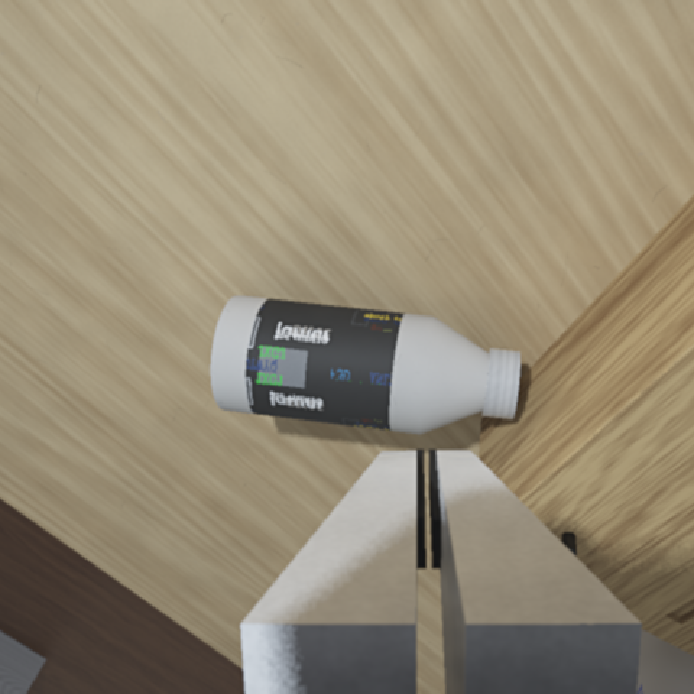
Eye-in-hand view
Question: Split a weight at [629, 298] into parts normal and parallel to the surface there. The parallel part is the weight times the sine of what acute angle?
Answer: 90 degrees

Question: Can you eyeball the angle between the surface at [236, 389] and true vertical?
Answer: 88 degrees

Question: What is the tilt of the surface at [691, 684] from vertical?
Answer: 0 degrees

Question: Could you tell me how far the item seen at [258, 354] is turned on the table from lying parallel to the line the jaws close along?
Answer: 3 degrees

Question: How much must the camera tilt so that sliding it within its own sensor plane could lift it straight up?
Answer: 52 degrees

